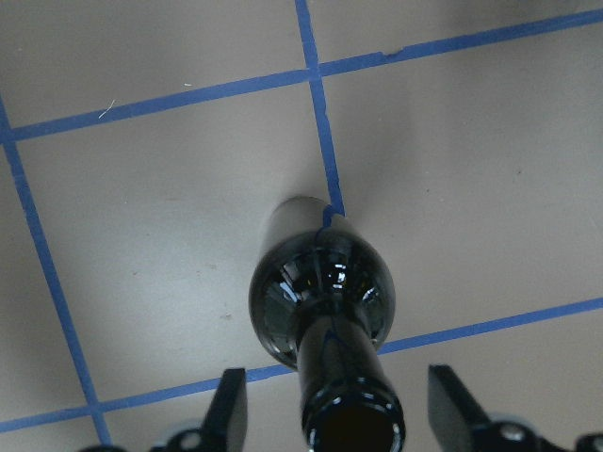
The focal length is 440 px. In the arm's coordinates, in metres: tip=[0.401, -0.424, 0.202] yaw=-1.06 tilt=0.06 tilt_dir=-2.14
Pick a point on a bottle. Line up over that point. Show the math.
Bottle: at (323, 298)
Going straight down, the gripper lands at: (311, 259)
Gap right in the image ≈ -0.002 m
Gap up in the image ≈ 0.025 m, after correcting for the viewing angle (in raw pixels, the point is below the landing spot)
Image right, in the arm's axes = (cos(yaw), sin(yaw)) = (cos(-1.06), sin(-1.06)) = (0.489, -0.872)
Image up, in the arm's axes = (-sin(yaw), cos(yaw)) = (0.872, 0.489)
Move = gap right × image right + gap up × image up = -0.002 × (0.489, -0.872) + 0.025 × (0.872, 0.489) = (0.021, 0.014) m
New position = tip + move = (0.401, -0.424) + (0.021, 0.014) = (0.422, -0.410) m
Length of the move = √(0.021² + 0.014²) = 0.025 m
Already lined up (within 0.02 m)? 0.025 ≥ 0.02, so no
